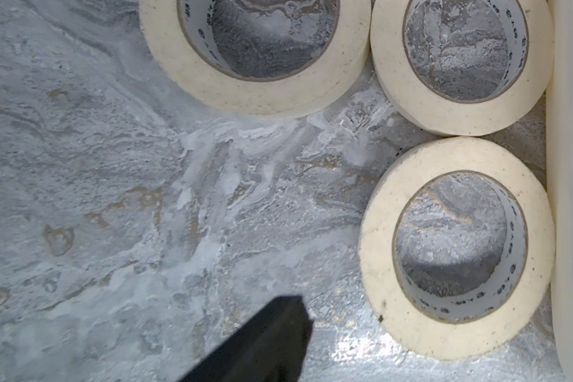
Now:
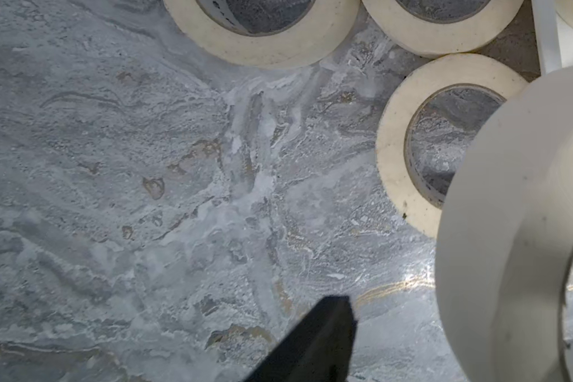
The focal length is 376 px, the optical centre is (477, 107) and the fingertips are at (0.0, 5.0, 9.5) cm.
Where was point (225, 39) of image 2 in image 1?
[206, 77]
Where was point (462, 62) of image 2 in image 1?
[472, 148]
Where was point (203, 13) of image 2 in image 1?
[186, 43]
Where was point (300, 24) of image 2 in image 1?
[300, 76]
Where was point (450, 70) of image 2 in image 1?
[459, 154]
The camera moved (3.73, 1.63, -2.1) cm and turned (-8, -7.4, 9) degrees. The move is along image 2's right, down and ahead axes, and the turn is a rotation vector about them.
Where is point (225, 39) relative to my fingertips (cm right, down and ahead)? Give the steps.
In image 1: (206, 77)
Lens distortion: small
Corrected for the turn = (206, 77) rotated by (8, 7.4, -9) degrees = (266, 65)
Disparity in x = 266 - 225 = 41 px
Pixels from centre = 266 - 477 = -211 px
Depth = (focal length * move right - pixels from centre * move ahead) / disparity = (376 * 3.73 - (-211) * (-2.1)) / 41 = (1402.48 - 443.1) / 41 = 959.38 / 41 = 23.4 cm
Right of the camera ~ -15.7 cm
Down from the camera ~ -3.9 cm
From the fingertips = (right, down, depth) - fingertips = (-15.7, -3.9, 23.4) - (0.0, 5.0, 9.5) = (-15.7, -8.9, 13.9) cm
Is that point where the fingertips would close? no
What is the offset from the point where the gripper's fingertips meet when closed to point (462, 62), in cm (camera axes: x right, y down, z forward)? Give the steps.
In image 1: (472, 148)
Lens distortion: small
Corrected for the turn = (472, 148) rotated by (8, 7.4, -9) degrees = (523, 92)
Disparity in x = 523 - 462 = 61 px
Pixels from centre = 523 - 477 = 46 px
Depth = (focal length * move right - pixels from centre * move ahead) / disparity = (376 * 3.73 - 46 * (-2.1)) / 61 = (1402.48 - (-96.6)) / 61 = 1499.08 / 61 = 24.6 cm
Right of the camera ~ -1.0 cm
Down from the camera ~ -2.7 cm
From the fingertips = (right, down, depth) - fingertips = (-1.0, -2.7, 24.6) - (0.0, 5.0, 9.5) = (-1.0, -7.7, 15.1) cm
Is that point where the fingertips would close? no
